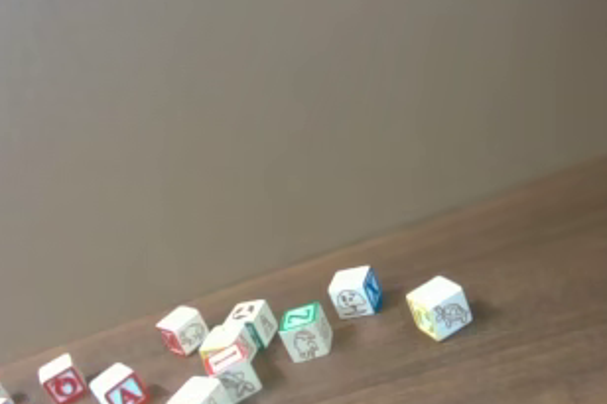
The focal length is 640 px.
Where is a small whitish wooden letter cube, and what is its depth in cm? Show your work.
Position in the image: (436, 300)
Opposite edges: (426, 284), (454, 332)
Size in pixels = √((454 − 426)² + (332 − 284)²) = 56 px
Real size ≈ 3.9 cm
Depth = focal length × real size ÷ size in pixels = 640 × 3.9 ÷ 56 = 44.6 cm
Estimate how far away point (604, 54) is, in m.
0.57
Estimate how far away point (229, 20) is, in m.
0.56
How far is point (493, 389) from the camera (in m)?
0.39
